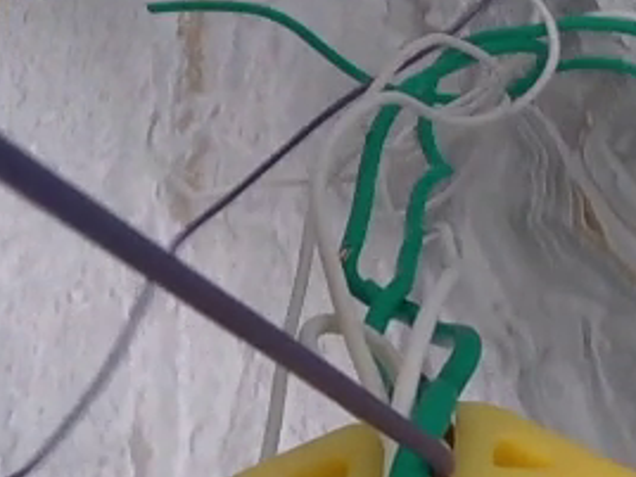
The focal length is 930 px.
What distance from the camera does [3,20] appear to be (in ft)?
1.130

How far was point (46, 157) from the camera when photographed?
0.299 meters

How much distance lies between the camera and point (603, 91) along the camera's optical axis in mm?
268

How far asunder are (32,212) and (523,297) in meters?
0.148

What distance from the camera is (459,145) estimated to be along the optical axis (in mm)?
268

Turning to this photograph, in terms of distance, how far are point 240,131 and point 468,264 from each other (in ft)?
0.284

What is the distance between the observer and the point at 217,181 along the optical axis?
0.917 feet

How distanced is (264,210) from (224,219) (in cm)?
1.2

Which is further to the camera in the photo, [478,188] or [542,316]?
[478,188]

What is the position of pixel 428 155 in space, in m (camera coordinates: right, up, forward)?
(0.032, 0.024, 0.266)

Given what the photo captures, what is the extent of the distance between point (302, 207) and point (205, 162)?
3.7cm

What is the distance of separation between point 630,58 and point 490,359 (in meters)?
0.109

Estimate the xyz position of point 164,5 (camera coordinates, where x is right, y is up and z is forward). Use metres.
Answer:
(-0.055, 0.083, 0.330)

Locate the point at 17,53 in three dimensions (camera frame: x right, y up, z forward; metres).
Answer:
(-0.105, 0.066, 0.332)

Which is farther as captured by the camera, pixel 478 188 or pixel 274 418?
pixel 478 188

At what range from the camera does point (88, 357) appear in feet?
0.836

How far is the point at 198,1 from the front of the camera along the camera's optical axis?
1.074 ft

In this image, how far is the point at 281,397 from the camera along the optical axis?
0.236 meters

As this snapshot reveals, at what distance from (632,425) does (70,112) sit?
0.653ft

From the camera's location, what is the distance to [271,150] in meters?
0.282
